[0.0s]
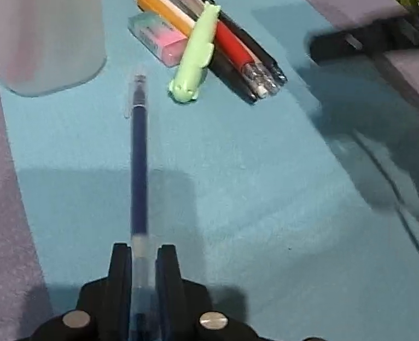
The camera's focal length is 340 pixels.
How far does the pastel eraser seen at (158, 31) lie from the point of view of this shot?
0.197 m or so.
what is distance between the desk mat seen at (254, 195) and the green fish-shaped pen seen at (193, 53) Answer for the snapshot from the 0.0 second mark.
That's roughly 0.084 m.
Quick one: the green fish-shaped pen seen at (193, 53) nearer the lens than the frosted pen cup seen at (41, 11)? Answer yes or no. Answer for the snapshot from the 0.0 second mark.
No
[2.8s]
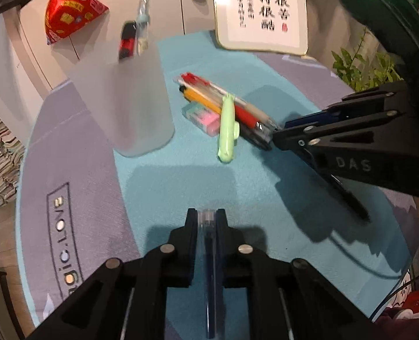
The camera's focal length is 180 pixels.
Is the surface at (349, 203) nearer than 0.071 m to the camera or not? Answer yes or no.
No
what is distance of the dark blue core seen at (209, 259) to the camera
It's about 0.110 m away.
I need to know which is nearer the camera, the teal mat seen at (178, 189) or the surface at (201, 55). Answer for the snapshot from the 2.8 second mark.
I'd say the teal mat seen at (178, 189).
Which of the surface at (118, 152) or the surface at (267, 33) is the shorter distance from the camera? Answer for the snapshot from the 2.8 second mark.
The surface at (118, 152) is closest.
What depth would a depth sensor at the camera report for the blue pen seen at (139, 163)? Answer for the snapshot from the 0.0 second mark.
About 0.157 m from the camera.
